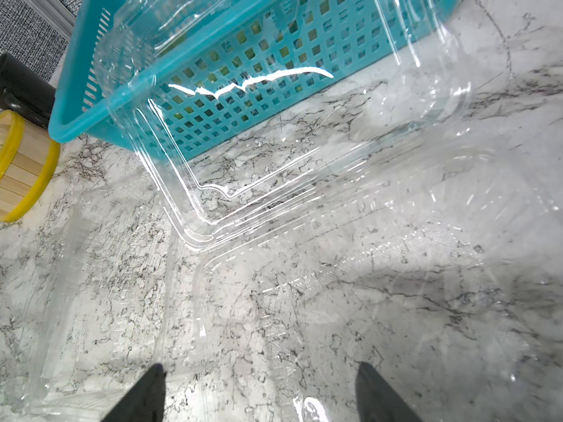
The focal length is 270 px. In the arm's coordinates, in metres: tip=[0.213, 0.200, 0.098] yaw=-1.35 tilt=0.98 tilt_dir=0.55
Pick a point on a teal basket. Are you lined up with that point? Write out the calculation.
Teal basket: at (329, 35)
Where the gripper would land if it went straight down: (323, 375)
Error right in the picture ≈ 0.039 m
Error up in the picture ≈ 0.210 m
Picture right, in the arm's axes = (cos(yaw), sin(yaw)) = (cos(-1.35), sin(-1.35)) = (0.219, -0.976)
Picture up, in the arm's axes = (-sin(yaw), cos(yaw)) = (0.976, 0.219)
Move = error right × picture right + error up × picture up = 0.039 × (0.219, -0.976) + 0.210 × (0.976, 0.219) = (0.214, 0.008) m
Goal = tip + move = (0.213, 0.200) + (0.214, 0.008) = (0.427, 0.208) m
Length of the move = √(0.214² + 0.008²) = 0.214 m
Lined up (within 0.02 m)? 0.214 ≥ 0.02, so no
